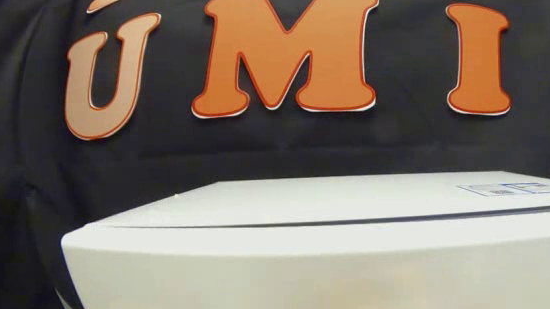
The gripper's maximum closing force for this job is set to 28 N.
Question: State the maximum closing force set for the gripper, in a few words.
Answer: 28 N

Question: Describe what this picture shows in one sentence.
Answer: A white, box-like object with a label on top stands in front of a dark fabric backdrop decorated with large orange letters.

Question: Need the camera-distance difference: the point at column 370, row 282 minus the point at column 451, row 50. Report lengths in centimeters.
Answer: -45.4

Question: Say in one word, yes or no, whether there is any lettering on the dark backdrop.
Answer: Yes

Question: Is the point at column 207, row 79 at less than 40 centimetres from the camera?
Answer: No

